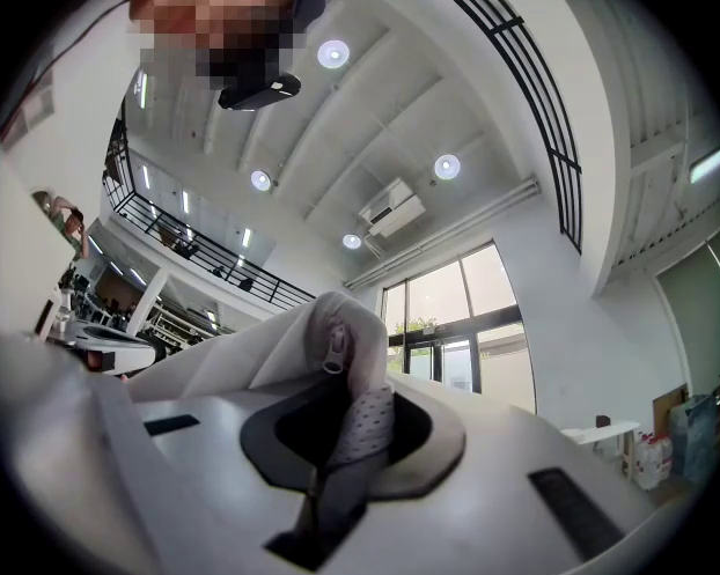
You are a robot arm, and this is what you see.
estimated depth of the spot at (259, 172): 348.8 cm
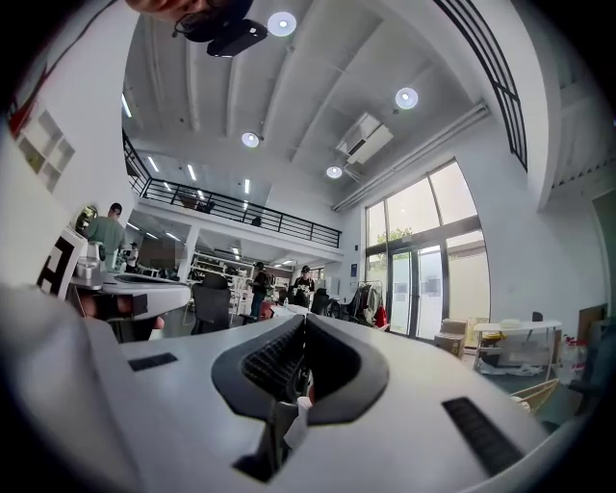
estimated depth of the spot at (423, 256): 340.0 cm
